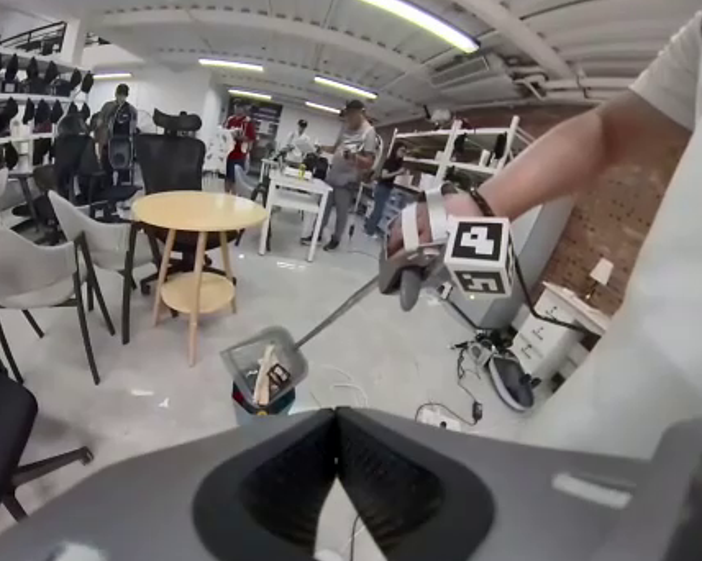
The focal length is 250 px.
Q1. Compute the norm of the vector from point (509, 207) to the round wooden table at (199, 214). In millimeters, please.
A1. Approx. 985 millimeters.

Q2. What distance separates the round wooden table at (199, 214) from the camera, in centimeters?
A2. Approx. 85.0 centimeters.

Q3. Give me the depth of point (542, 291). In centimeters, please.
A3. Approx. 214.1 centimeters.

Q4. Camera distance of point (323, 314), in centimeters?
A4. Approx. 175.0 centimeters.

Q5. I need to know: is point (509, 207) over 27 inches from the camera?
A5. No.

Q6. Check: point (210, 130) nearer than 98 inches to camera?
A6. No.

